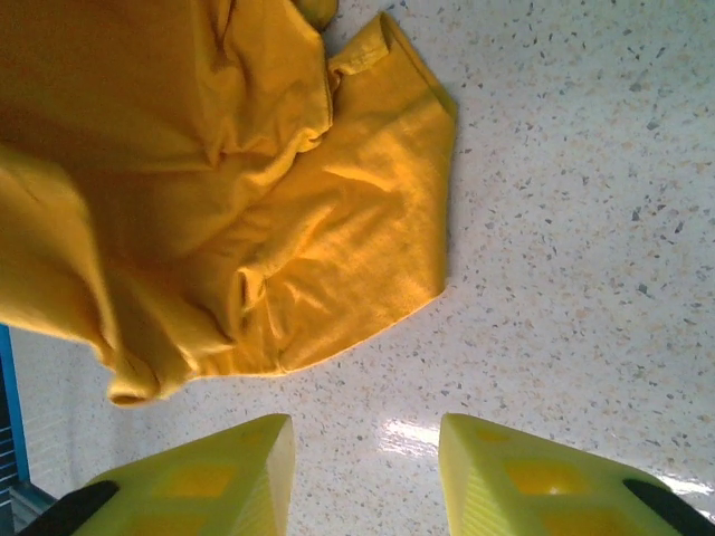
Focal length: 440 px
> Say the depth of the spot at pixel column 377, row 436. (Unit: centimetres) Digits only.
27.0
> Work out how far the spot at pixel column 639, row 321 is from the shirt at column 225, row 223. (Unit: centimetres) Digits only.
24.4
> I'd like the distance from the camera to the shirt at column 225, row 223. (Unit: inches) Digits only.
11.6
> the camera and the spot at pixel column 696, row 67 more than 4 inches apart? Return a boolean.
true
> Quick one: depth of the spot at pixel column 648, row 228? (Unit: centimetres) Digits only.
18.1
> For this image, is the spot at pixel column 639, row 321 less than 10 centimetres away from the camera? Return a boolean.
false
